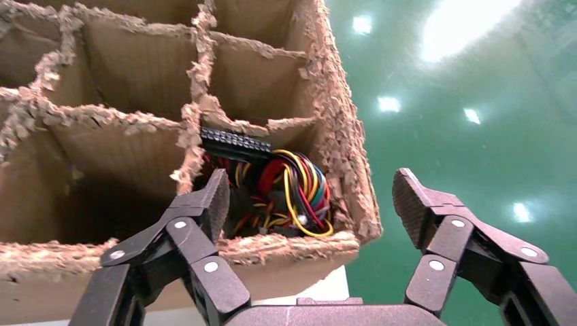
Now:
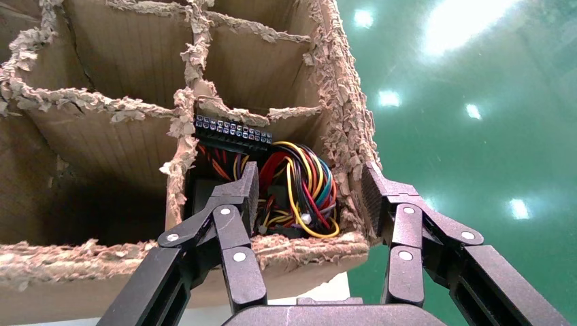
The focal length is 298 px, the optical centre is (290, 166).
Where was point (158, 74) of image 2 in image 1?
[164, 88]
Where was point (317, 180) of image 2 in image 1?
[312, 185]
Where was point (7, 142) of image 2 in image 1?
[33, 154]
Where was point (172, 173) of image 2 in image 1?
[181, 180]
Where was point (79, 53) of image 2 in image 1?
[93, 71]
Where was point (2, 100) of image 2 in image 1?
[30, 116]
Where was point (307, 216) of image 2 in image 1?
[304, 217]
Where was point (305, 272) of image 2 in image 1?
[302, 267]
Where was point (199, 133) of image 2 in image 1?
[204, 143]
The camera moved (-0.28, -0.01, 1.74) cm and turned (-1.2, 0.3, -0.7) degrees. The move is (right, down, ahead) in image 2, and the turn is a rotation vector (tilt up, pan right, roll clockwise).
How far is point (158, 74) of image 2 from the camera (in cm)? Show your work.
Same point in image 1: (164, 88)
Lens distortion: small
Without the rotation = (164, 88) rotated by (1.2, -0.3, 0.7) degrees = (162, 80)
Parallax in y = 80 - 74 = 6 px, too small to triangulate
Depth ≈ 25.5 cm
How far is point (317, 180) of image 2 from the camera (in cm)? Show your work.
Same point in image 1: (312, 185)
Lens distortion: small
Without the rotation = (312, 185) rotated by (1.2, -0.3, 0.7) degrees = (310, 179)
Parallax in x = 310 - 317 = -7 px, too small to triangulate
Depth ≈ 17.3 cm
